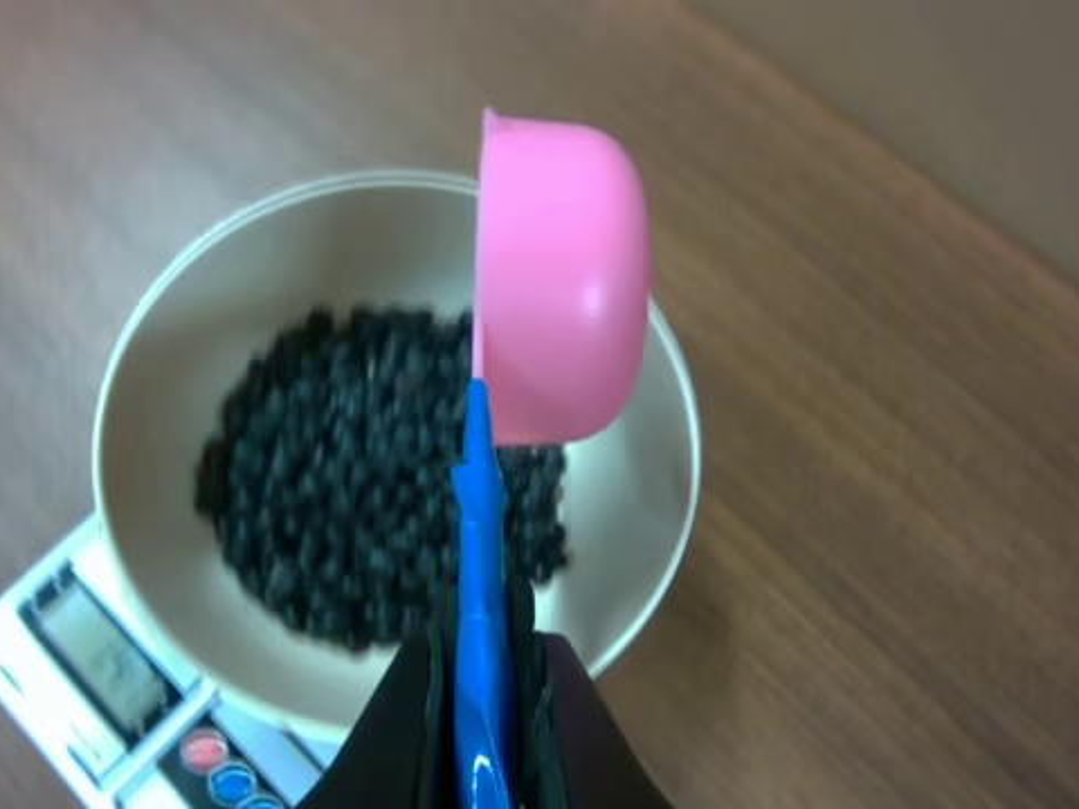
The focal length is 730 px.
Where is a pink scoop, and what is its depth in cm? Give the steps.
Pixel: (560, 261)
Edge pixels: (478, 277), (649, 281)
Size in pixels = sqrt((649 - 478)**2 + (281 - 277)**2) = 171 px
Physical size ~ 3.4 cm
Depth = focal length * physical size / size in pixels = 730 * 3.4 / 171 = 14.5 cm
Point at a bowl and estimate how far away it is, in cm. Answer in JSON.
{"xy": [360, 237], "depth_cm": 24.9}
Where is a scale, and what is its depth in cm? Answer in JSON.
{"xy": [151, 744], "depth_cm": 24.2}
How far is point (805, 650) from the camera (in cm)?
29.4
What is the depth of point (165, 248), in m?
0.33
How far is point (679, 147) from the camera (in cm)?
38.5
